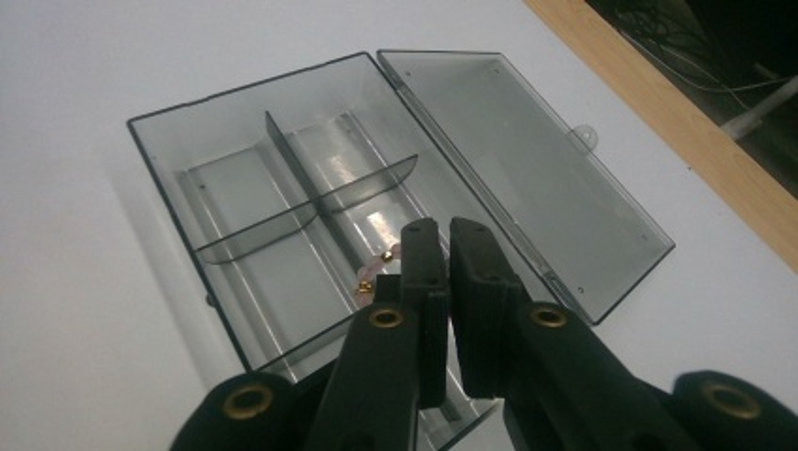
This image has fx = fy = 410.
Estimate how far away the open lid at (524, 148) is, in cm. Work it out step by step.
Actual span ≈ 20.1 cm
Edge pixels: (450, 51), (631, 290)
Span in the image = √((631 − 450)² + (290 − 51)²) = 300 px
Distance from the camera = focal length × actual span / span in the image = 410 × 20.1 / 300 = 27.5 cm
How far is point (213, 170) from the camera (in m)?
0.22
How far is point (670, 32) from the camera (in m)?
1.60
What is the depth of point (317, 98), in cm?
23.0
